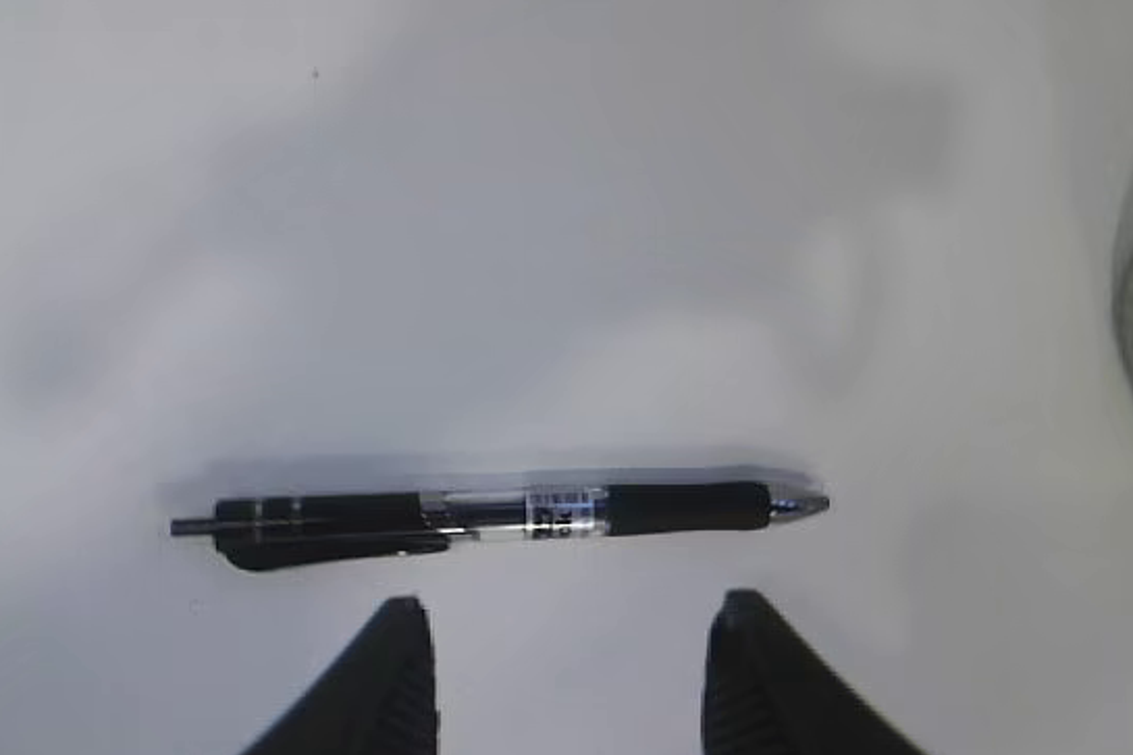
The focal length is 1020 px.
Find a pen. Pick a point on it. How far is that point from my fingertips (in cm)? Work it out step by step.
Where the fingertips would meet: pixel (566, 624), depth ≈ 12.1 cm
Pen: pixel (265, 533), depth ≈ 21.5 cm
Ahead = object depth − fingertip depth = 21.5 − 12.1 = 9.4 cm
Right of the fingertips ≈ -6.4 cm
Down from the fingertips ≈ 0.0 cm
Distance = √(ahead² + right² + down²) = √(9.4² + (-6.4)² + 0.0²) = 11.4 cm
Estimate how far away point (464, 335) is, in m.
0.23
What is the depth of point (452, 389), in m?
0.23
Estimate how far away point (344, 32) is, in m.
0.21
